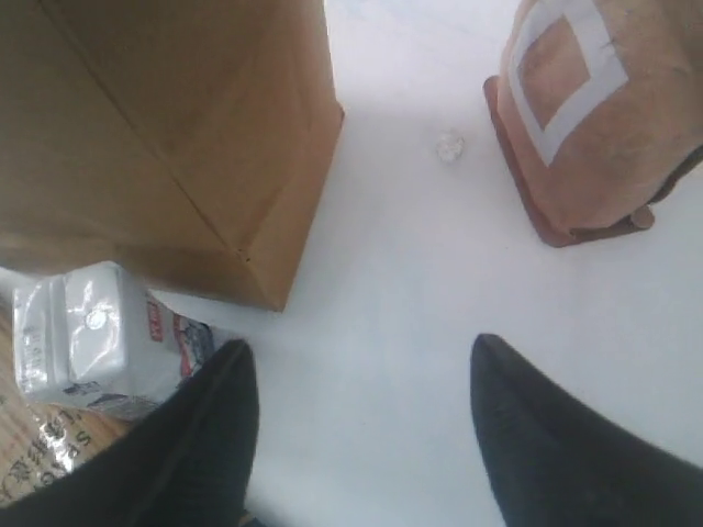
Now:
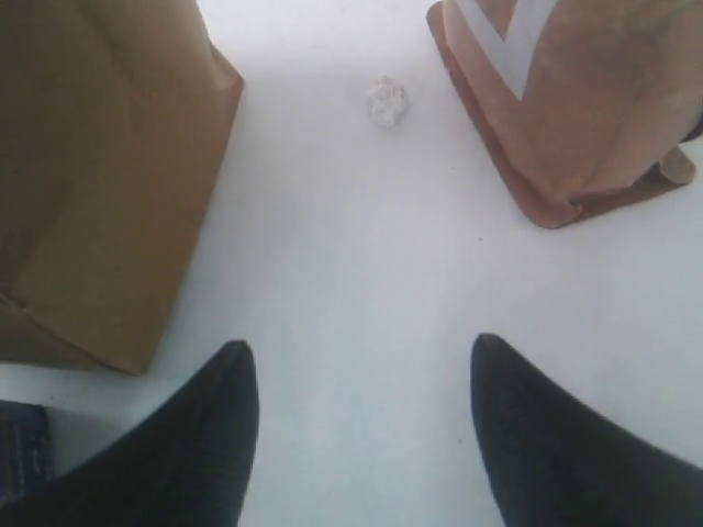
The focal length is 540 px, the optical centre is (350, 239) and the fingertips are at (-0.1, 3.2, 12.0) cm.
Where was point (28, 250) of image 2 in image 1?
[256, 228]
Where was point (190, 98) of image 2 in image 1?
[323, 132]
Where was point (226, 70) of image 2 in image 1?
[338, 108]
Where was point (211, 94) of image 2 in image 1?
[330, 127]
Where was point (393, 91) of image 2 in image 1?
[457, 140]
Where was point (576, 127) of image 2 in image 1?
[578, 190]
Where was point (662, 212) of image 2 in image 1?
[629, 245]
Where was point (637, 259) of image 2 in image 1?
[608, 274]
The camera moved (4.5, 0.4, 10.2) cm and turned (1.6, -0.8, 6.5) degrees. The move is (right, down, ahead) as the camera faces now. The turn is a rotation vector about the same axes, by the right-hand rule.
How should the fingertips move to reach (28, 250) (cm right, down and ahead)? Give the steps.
Match in image 1: (256, 228)
Lens distortion: small
Without the rotation = (256, 228) rotated by (-1.6, 0.8, -6.5) degrees = (264, 253)
Parallax in x = 264 − 28 = 236 px
Pixels from centre = 264 − 350 = -86 px
Depth = (focal length × move right − pixels from centre × move ahead) / parallax = (540 × 4.5 − (-86) × 10.2) / 236 = (2430 − (-877.2)) / 236 = 3307.2 / 236 = 14.0 cm
Right of the camera = (x − centre x) × depth / focal length = (28 − 350) × 14.0 / 540 = -8.3 cm
Down from the camera = (y − centre y) × depth / focal length = (250 − 239) × 14.0 / 540 = 0.3 cm
Offset = (right, down, depth) − fingertips = (-8.3, 0.3, 14.0) − (-0.1, 3.2, 12.0) = (-8.2, -2.9, 2.0) cm
Between the fingers? no
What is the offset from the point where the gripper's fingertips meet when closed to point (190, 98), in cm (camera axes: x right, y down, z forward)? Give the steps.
Match in image 1: (323, 132)
Lens distortion: small
Without the rotation = (323, 132) rotated by (-1.6, 0.8, -6.5) degrees = (320, 151)
Parallax in x = 320 − 190 = 130 px
Pixels from centre = 320 − 350 = -30 px
Depth = (focal length × move right − pixels from centre × move ahead) / parallax = (540 × 4.5 − (-30) × 10.2) / 130 = (2430 − (-306)) / 130 = 2736 / 130 = 21.0 cm
Right of the camera = (x − centre x) × depth / focal length = (190 − 350) × 21.0 / 540 = -6.2 cm
Down from the camera = (y − centre y) × depth / focal length = (98 − 239) × 21.0 / 540 = -5.5 cm
Offset = (right, down, depth) − fingertips = (-6.2, -5.5, 21.0) − (-0.1, 3.2, 12.0) = (-6.1, -8.7, 9.0) cm
Between the fingers? no
